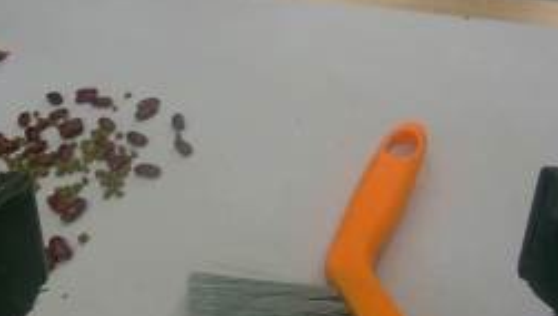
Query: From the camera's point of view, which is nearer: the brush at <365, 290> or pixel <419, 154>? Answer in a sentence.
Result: Between the brush at <365, 290> and pixel <419, 154>, the one more in the foreground is the brush at <365, 290>.
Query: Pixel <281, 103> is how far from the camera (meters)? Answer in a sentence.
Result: From where the picture was taken, pixel <281, 103> is about 0.321 meters away.
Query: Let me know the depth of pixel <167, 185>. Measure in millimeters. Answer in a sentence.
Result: The z-distance from the camera to pixel <167, 185> is 263 millimeters.
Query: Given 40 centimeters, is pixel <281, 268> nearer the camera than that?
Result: yes
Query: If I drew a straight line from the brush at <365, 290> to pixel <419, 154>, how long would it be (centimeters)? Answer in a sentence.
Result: The real-world distance between the brush at <365, 290> and pixel <419, 154> is approximately 9.0 centimeters.
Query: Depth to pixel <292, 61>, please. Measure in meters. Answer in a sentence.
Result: Looking through the camera, pixel <292, 61> is about 0.365 meters away.
